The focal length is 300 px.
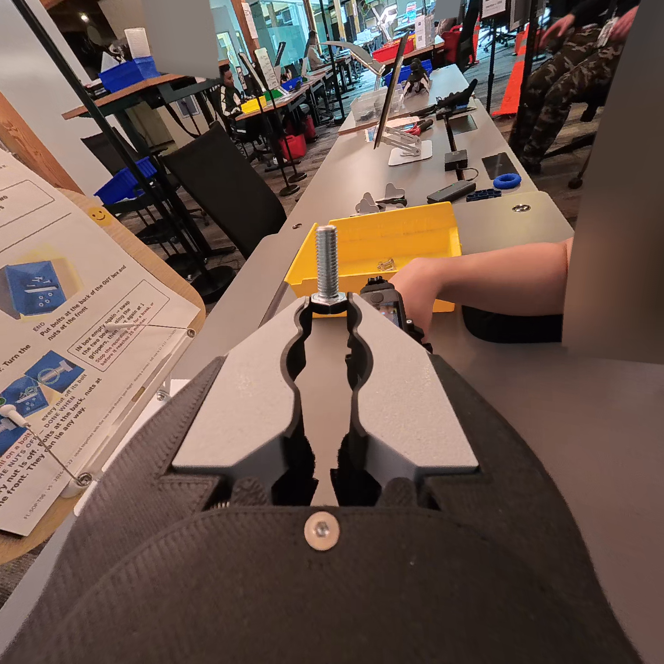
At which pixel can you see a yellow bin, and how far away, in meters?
(380,254), 0.656 meters

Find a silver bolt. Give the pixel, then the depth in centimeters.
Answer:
[326, 264], 12.6 centimeters

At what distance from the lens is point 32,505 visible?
0.26 m

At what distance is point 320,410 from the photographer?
1.423 feet

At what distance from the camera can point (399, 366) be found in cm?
9.1

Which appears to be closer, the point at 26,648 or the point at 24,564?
the point at 26,648

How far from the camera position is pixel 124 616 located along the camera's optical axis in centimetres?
4.2

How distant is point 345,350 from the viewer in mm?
502

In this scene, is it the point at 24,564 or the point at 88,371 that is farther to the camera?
the point at 24,564

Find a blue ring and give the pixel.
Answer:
(508, 180)

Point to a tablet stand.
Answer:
[402, 139]

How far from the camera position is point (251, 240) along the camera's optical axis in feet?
3.48

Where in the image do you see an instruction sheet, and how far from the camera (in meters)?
(47, 334), 0.298 meters

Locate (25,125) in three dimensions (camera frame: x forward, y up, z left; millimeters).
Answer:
(2056, 1461, 2169)

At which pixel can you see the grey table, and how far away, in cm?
[545,420], 34.4 cm

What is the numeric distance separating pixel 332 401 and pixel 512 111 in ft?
12.84

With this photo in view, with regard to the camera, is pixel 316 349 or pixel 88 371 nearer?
pixel 88 371

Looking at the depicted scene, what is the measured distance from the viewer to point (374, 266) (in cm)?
65.3

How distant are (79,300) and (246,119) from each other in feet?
15.48

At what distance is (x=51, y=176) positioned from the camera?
218.3cm

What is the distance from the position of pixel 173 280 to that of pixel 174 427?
1.357ft

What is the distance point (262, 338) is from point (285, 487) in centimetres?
31.4

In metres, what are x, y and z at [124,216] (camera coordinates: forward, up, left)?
(4.653, 1.837, 3.298)
